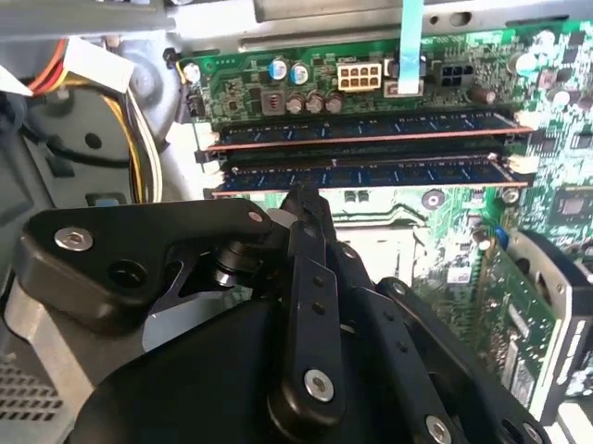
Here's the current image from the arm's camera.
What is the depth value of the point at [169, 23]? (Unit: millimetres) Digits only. 164
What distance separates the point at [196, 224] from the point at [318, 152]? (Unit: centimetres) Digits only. 10.4
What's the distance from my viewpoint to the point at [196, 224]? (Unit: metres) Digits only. 0.093
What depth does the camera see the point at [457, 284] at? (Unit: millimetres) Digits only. 223
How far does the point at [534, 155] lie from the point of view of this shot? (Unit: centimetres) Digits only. 18.0
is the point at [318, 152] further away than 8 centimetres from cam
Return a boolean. True
